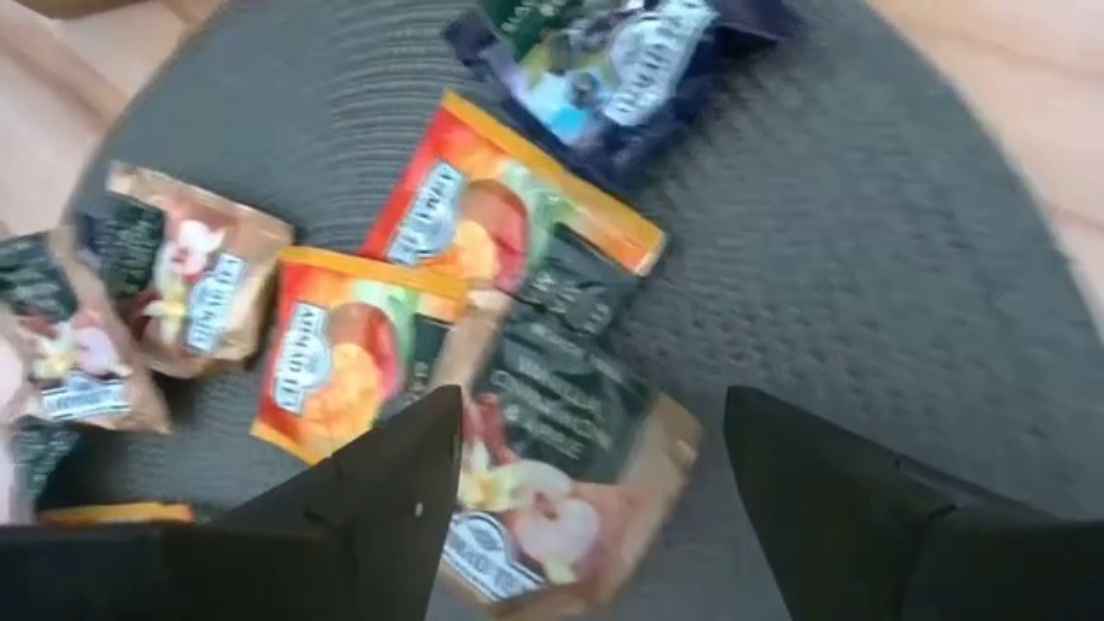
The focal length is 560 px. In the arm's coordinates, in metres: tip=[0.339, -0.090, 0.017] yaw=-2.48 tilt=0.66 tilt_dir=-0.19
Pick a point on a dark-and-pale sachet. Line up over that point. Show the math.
Dark-and-pale sachet: pixel (561, 406)
Spot straight below the gripper: (625, 406)
Error right in the picture ~ -0.015 m
Error up in the picture ~ 0.000 m
Picture right, in the arm's axes = (cos(yaw), sin(yaw)) = (cos(-2.48), sin(-2.48)) = (-0.789, -0.614)
Picture up, in the arm's axes = (-sin(yaw), cos(yaw)) = (0.614, -0.789)
Move = error right * picture right + error up * picture up = -0.015 * (-0.789, -0.614) + 0.000 * (0.614, -0.789) = (0.012, 0.009) m
Target = tip + move = (0.339, -0.090) + (0.012, 0.009) = (0.351, -0.081) m
Length of the move = sqrt(0.012**2 + 0.009**2) = 0.015 m
Lined up to begin with (within 0.02 m)? 0.015 < 0.02, so yes
